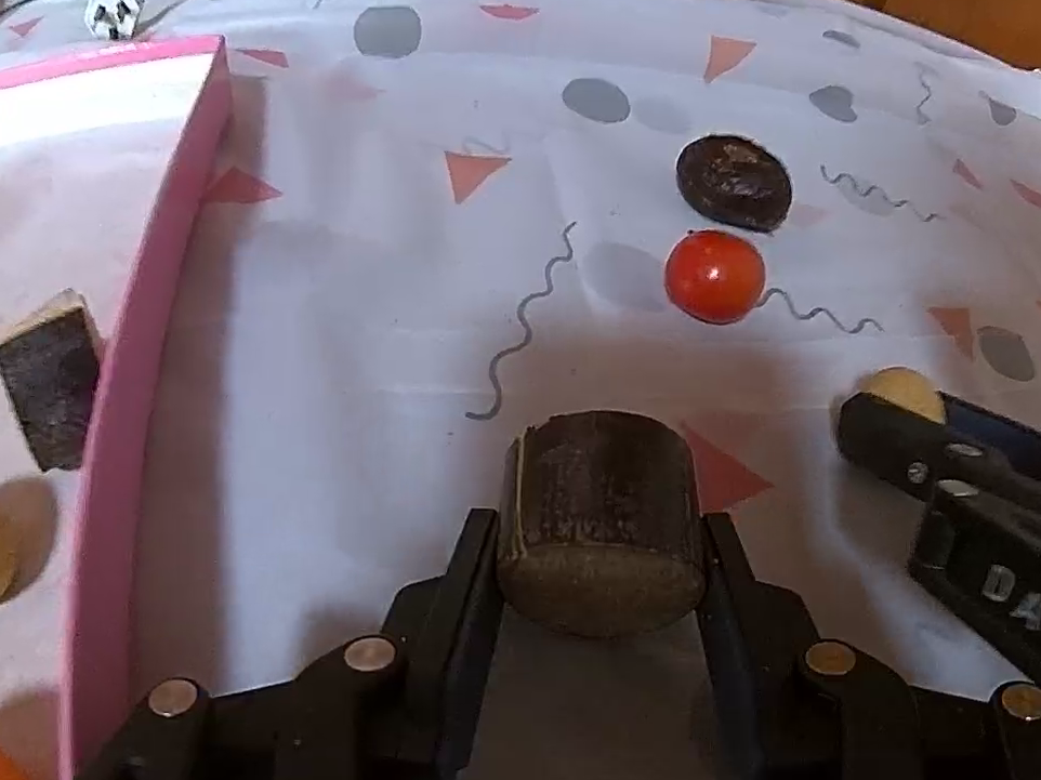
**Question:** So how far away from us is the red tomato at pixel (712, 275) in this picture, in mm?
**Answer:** Approximately 184 millimeters.

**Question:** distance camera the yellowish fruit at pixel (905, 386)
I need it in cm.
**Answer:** Approximately 16.9 centimeters.

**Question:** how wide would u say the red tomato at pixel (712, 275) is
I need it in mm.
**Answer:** Approximately 29 millimeters.

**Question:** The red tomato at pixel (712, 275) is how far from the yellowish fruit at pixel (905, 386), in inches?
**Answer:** Approximately 2.5 inches.

